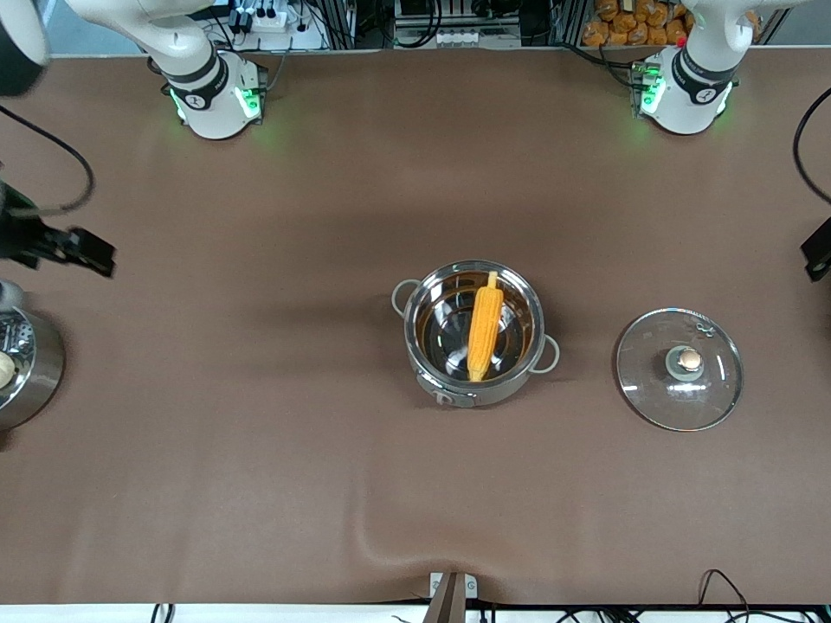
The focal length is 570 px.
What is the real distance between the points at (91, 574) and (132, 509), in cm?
11.6
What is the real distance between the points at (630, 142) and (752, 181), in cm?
26.8
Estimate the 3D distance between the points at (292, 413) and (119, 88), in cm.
89.8
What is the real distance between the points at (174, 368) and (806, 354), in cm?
120.7
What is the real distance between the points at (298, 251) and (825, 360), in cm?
104.9
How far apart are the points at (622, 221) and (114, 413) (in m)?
1.066
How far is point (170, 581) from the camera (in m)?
0.966
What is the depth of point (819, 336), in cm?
109.5
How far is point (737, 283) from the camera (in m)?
1.135
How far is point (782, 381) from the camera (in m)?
1.061
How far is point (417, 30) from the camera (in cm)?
216.3
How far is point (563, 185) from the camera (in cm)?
121.8
